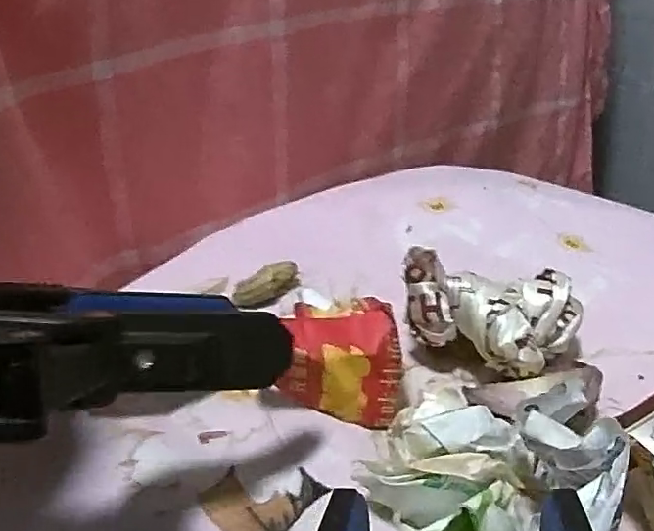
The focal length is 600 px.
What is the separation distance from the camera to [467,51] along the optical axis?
1.416 ft

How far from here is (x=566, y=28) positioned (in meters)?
0.499

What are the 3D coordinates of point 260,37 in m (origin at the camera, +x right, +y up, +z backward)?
(-0.041, 0.128, -0.321)

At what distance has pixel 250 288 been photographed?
237 millimetres

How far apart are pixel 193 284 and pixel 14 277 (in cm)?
9.4

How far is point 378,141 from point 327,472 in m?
0.292

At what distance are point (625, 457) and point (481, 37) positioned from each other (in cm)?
38.9

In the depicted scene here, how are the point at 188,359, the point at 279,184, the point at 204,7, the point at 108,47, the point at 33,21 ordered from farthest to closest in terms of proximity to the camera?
the point at 279,184 → the point at 204,7 → the point at 108,47 → the point at 33,21 → the point at 188,359

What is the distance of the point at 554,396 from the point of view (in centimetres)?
14.2

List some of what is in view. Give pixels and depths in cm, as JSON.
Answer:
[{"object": "pink checked cloth", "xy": [257, 42], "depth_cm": 32.2}, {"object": "crumpled red wrapper", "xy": [350, 362], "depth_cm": 17.1}, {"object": "crumpled white-and-green paper", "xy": [466, 492], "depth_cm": 11.8}]

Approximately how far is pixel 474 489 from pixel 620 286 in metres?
0.149

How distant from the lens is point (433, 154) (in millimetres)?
449

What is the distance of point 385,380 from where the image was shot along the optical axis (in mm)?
174

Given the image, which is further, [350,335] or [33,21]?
[33,21]

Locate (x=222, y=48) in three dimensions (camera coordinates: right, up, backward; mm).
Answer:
(-60, 117, -310)

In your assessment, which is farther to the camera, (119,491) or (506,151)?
(506,151)

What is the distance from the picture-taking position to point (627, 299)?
0.223m

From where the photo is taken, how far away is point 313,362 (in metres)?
0.170
